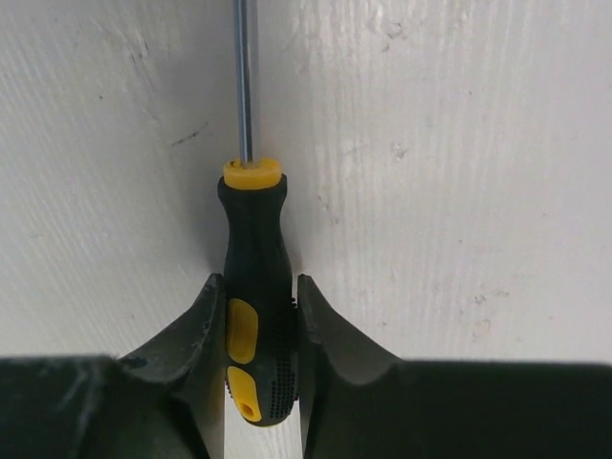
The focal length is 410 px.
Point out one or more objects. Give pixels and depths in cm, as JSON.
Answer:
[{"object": "screwdriver", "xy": [255, 229], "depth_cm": 12.3}]

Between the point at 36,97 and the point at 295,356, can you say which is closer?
the point at 295,356

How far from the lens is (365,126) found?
13.1 cm

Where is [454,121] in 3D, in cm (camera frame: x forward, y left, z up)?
(13.5, -4.7, 3.4)

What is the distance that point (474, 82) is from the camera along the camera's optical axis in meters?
0.13

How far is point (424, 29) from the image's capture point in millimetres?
119

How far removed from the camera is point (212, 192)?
136mm

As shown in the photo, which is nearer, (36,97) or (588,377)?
(588,377)

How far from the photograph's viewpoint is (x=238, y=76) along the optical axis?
115 mm

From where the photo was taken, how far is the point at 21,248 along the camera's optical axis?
13.7cm

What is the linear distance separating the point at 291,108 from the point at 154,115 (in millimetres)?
41

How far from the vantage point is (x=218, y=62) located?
115mm

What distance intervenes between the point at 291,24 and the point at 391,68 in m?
0.03

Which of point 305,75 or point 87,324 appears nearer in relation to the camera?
point 305,75

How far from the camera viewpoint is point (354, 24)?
11.5 cm

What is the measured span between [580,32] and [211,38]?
0.346 feet

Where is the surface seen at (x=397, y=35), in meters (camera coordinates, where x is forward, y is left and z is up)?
(0.118, -0.025, 0.054)

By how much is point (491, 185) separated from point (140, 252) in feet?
0.41
